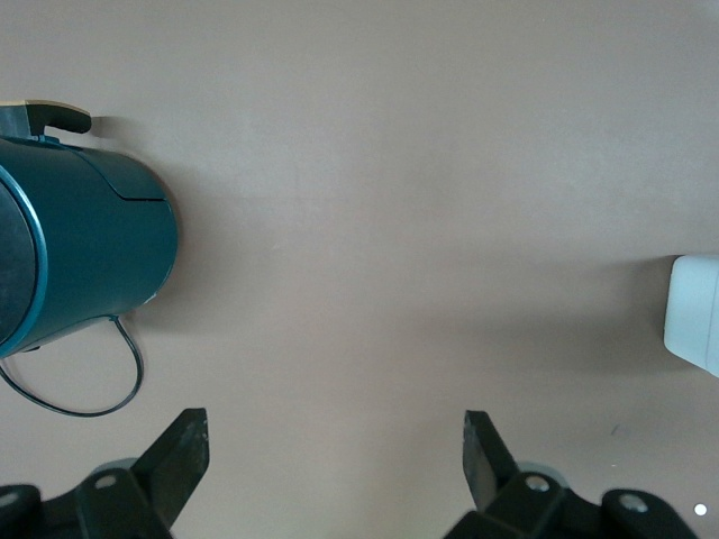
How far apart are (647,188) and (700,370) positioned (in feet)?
0.91

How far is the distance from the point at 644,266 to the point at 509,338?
21.1 cm

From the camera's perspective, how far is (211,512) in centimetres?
68.7

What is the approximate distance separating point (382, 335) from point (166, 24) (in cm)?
51.8

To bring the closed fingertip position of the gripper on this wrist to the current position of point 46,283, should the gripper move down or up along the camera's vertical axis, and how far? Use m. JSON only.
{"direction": "up", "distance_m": 0.054}

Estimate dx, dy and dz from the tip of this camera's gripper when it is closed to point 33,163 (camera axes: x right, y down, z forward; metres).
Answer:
(-0.302, -0.167, 0.244)

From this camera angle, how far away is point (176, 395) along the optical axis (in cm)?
66.0

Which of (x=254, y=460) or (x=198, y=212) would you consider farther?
(x=254, y=460)

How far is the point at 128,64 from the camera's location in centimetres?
58.9

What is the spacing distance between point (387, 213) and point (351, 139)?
0.367 feet

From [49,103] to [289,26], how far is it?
309 mm

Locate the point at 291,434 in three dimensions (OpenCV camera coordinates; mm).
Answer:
(-109, 243, 661)

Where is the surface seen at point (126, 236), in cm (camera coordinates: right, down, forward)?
(-27.4, -4.4, 50.1)

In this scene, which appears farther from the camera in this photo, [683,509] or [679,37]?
[683,509]

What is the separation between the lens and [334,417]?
0.65m

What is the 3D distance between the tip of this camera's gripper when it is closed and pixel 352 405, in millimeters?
504

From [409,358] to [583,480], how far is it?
0.33 m

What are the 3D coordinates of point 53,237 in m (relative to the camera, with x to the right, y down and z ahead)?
(-0.280, -0.033, 0.390)

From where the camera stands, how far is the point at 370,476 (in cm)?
66.7

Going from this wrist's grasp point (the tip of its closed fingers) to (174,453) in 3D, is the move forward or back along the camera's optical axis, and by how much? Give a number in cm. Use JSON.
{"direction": "back", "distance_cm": 3.9}

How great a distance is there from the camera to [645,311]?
2.011 feet

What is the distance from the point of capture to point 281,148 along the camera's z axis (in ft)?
1.96

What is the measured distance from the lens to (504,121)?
582mm

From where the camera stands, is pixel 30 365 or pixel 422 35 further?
pixel 30 365

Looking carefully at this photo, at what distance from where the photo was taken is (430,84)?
579 mm
